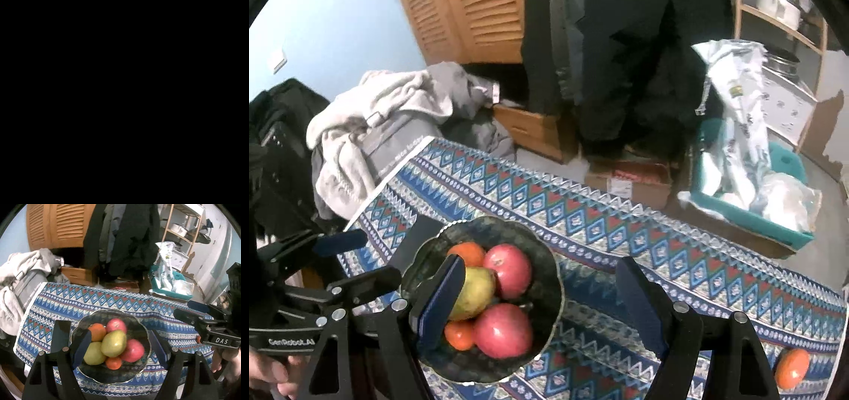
| spatial distance the patterned tablecloth near (x=120, y=300) to the spot at (x=178, y=257) | 66.8 centimeters |
| spatial distance the spot at (x=182, y=292) to the spot at (x=146, y=338) | 52.0 centimeters |
| spatial distance the spot at (x=76, y=298) to the spot at (x=187, y=273) | 203.0 centimeters |
